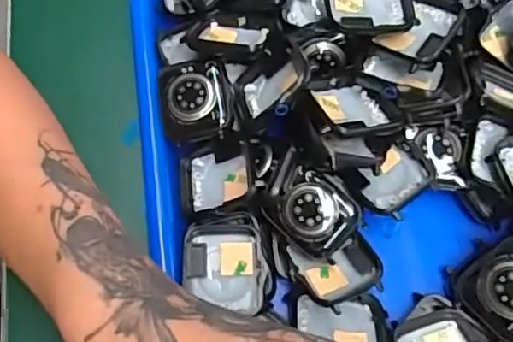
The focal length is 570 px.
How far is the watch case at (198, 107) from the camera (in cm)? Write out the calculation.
Opposite edges: (197, 61), (197, 142)
Physical size ≈ 4.1 cm
Apparent size = 142 - 61 = 81 px
Depth = focal length · physical size / apparent size = 570 · 4.1 / 81 = 28.9 cm
